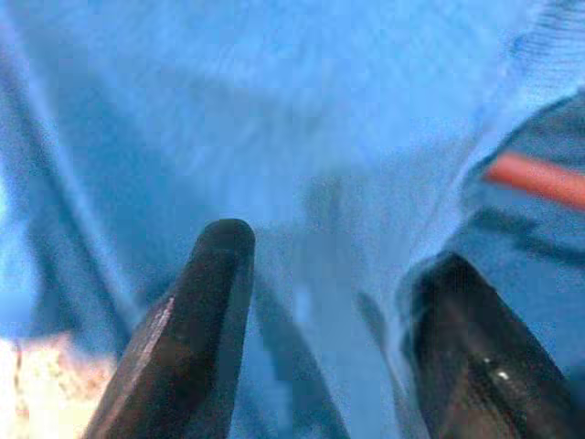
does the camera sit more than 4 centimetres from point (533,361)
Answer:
yes
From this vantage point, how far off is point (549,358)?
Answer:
~6 centimetres
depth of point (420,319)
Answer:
~7 centimetres
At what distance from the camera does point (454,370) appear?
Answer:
~6 centimetres
